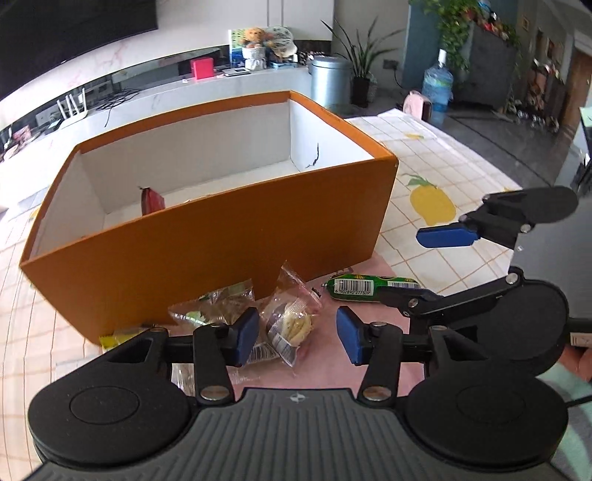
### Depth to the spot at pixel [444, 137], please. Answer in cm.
51.5 cm.

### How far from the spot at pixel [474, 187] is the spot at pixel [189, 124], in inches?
17.2 in.

